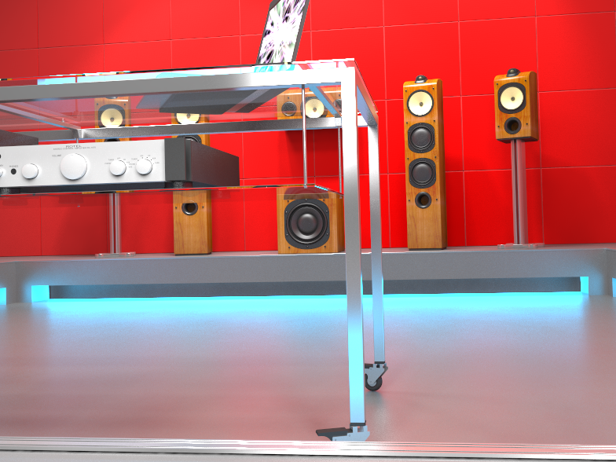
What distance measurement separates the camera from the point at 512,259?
376 cm

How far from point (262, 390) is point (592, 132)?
136 inches

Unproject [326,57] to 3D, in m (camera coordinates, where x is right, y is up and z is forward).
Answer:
(0.13, 1.18, 4.72)

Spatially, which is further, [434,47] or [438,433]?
[434,47]

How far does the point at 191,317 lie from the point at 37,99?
2.12m

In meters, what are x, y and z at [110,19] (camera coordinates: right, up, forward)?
(-1.41, 1.51, 4.98)

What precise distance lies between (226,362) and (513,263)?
2125mm

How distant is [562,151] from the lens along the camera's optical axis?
14.6 ft

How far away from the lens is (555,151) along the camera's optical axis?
14.7 ft

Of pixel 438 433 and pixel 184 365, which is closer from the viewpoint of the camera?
pixel 438 433

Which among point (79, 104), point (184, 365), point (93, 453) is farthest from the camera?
point (184, 365)

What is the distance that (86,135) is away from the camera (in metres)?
1.82

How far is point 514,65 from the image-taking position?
451 centimetres

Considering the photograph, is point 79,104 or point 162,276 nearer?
point 79,104

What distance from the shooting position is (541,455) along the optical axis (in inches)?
17.8

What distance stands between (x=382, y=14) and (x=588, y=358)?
127 inches

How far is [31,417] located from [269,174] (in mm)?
3330

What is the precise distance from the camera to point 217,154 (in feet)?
4.75

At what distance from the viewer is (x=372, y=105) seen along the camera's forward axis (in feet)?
4.99

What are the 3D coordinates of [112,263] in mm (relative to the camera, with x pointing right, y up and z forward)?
(-1146, -190, 4153)

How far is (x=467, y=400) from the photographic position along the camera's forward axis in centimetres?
159

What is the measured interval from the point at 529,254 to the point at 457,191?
943mm

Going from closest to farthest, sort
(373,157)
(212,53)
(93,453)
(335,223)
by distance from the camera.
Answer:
(93,453) → (373,157) → (335,223) → (212,53)
